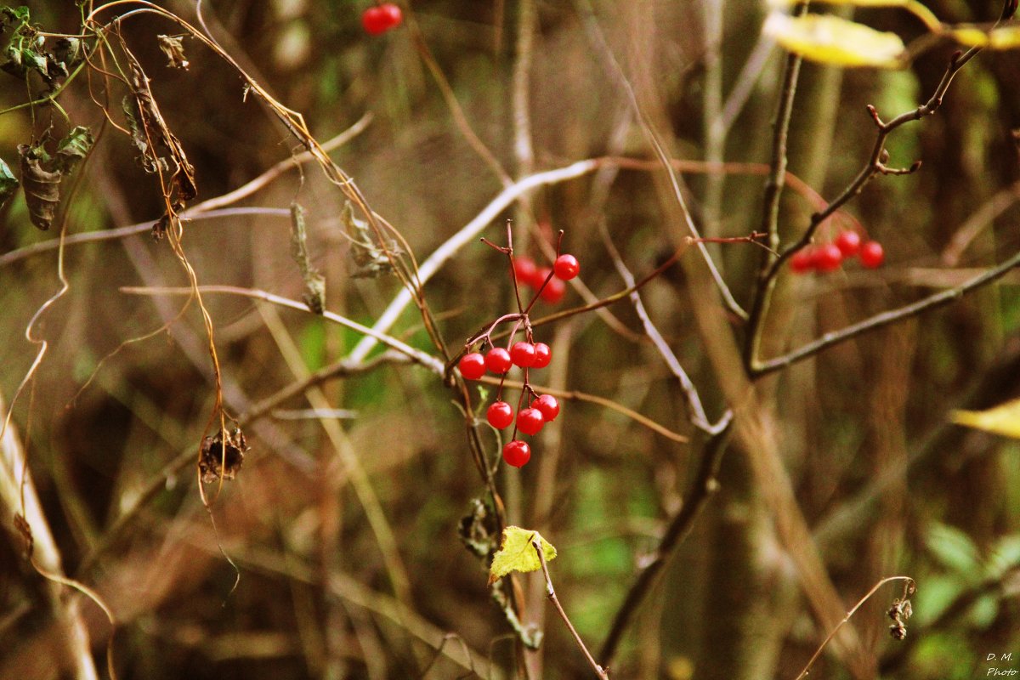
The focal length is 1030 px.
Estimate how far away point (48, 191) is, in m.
0.34
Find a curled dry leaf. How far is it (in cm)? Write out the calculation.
Pixel: (157, 138)
Endpoints: (128, 53), (185, 201)
Apparent span = √((185 - 128)² + (201 - 53)²) = 159 px
Actual span ≈ 5.0 cm
Distance from the camera = focal length × actual span / apparent span = 1030 × 5.0 / 159 = 32.4 cm
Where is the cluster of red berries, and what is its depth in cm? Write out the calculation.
Pixel: (520, 353)
Endpoints: (506, 461), (561, 233)
Apparent span = √((561 - 506)² + (461 - 233)²) = 235 px
Actual span ≈ 7.5 cm
Distance from the camera = focal length × actual span / apparent span = 1030 × 7.5 / 235 = 32.9 cm
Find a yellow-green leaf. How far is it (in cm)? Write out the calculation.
Pixel: (835, 41)
Endpoints: (765, 25), (903, 54)
Apparent span = √((903 - 765)² + (54 - 25)²) = 141 px
Actual span ≈ 4.3 cm
Distance from the camera = focal length × actual span / apparent span = 1030 × 4.3 / 141 = 31.4 cm
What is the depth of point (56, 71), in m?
0.33
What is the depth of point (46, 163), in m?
0.34
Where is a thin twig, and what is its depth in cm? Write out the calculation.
Pixel: (823, 215)
Endpoints: (750, 374), (970, 50)
Apparent span = √((970 - 750)² + (374 - 50)²) = 392 px
Actual span ≈ 13.2 cm
Distance from the camera = focal length × actual span / apparent span = 1030 × 13.2 / 392 = 34.7 cm
